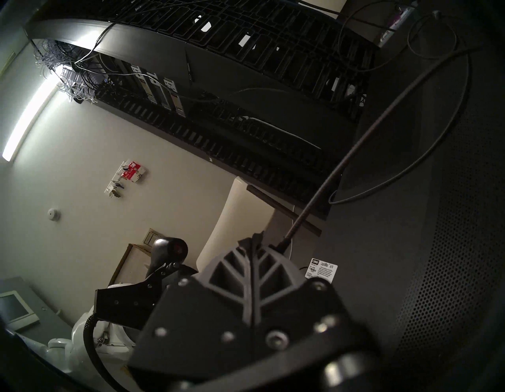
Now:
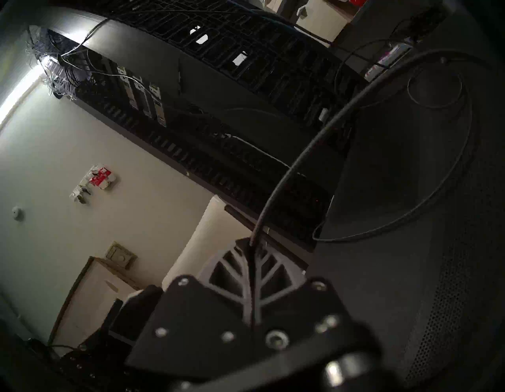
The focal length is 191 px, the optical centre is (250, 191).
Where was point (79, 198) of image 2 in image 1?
[113, 192]
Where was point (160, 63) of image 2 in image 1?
[169, 57]
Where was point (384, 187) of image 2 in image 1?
[390, 149]
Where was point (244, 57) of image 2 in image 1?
[248, 38]
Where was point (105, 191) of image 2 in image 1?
[137, 183]
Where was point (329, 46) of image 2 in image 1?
[337, 16]
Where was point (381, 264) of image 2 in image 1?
[383, 223]
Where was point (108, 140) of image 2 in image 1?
[133, 136]
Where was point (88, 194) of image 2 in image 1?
[122, 188]
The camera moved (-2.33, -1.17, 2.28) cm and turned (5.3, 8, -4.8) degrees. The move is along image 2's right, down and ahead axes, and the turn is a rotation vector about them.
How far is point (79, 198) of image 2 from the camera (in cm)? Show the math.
Match in image 1: (113, 192)
Lens distortion: too large to triangulate
Estimated depth ~ 87.2 cm
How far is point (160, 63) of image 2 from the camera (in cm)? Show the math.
Match in image 1: (169, 57)
Lens distortion: too large to triangulate
Estimated depth ~ 39.7 cm
